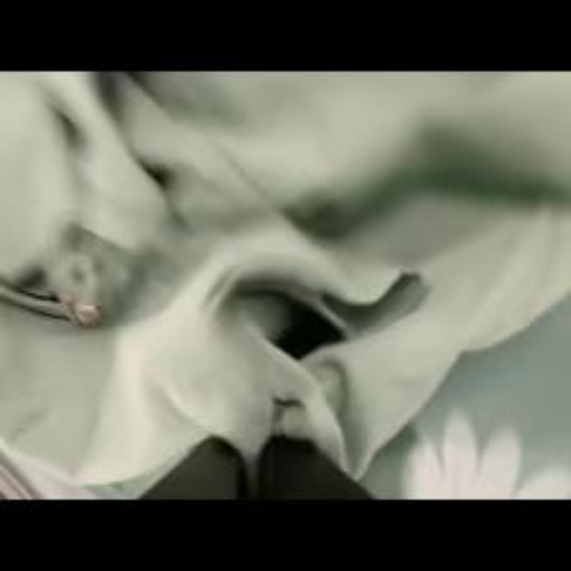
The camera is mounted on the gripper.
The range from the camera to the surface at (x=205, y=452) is 0.158 m.
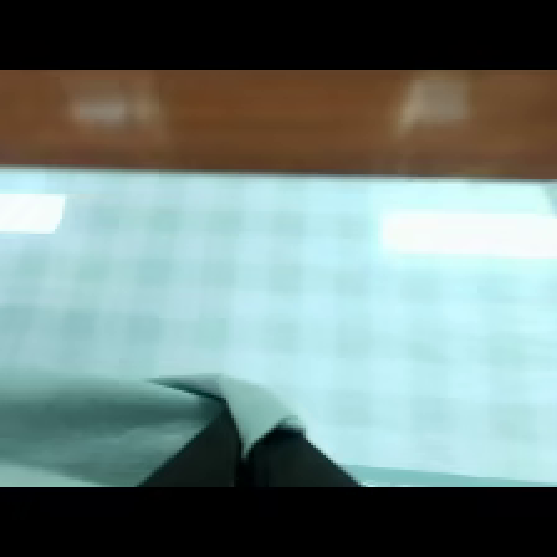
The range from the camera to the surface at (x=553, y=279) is 0.681 m.
